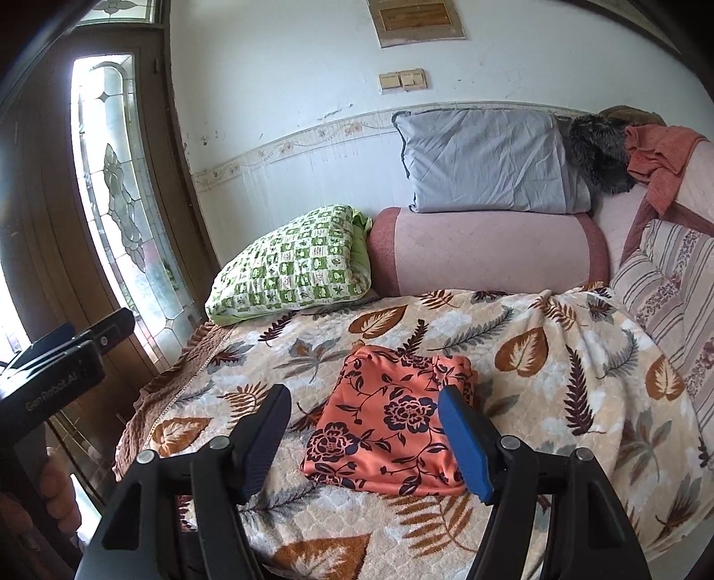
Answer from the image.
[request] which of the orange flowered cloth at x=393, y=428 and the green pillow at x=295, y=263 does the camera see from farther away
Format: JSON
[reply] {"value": "green pillow"}
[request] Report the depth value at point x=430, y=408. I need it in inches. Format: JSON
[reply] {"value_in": 14.3}
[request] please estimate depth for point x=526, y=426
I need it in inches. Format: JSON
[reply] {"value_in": 13.9}
